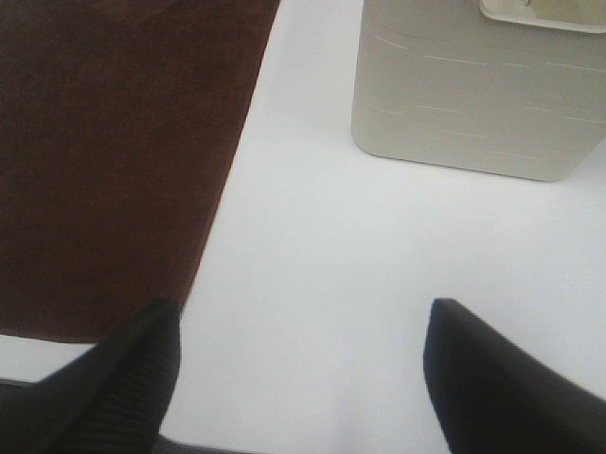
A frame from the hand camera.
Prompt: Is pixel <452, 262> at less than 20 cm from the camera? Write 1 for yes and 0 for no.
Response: 0

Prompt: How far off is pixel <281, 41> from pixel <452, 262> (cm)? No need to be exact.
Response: 30 cm

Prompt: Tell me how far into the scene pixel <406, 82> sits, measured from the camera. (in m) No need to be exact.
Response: 0.35 m

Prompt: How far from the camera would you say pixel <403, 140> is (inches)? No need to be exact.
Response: 16 in

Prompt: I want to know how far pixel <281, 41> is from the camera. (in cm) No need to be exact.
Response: 52 cm

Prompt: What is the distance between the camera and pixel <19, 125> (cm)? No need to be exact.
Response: 44 cm

